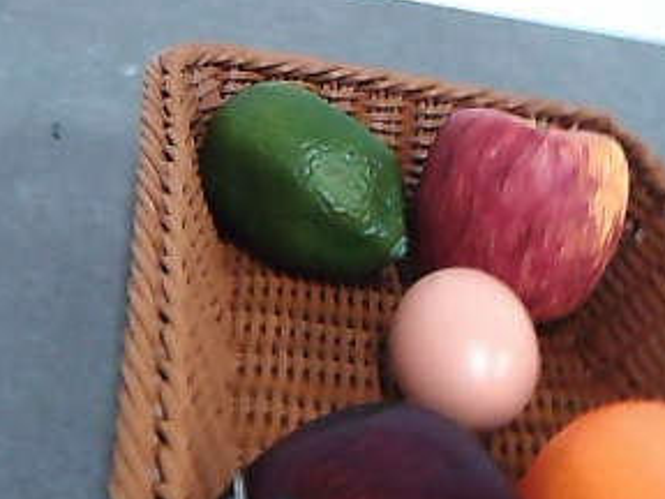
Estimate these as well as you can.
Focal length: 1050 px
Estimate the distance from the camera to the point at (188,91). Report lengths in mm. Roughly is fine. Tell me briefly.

About 382 mm from the camera.

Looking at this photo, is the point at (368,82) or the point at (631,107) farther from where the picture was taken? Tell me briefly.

The point at (631,107), it's more distant.

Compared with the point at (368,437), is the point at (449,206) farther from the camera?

yes

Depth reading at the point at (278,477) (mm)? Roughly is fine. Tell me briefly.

Roughly 212 mm.

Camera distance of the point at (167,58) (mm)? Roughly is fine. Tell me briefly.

Roughly 381 mm.

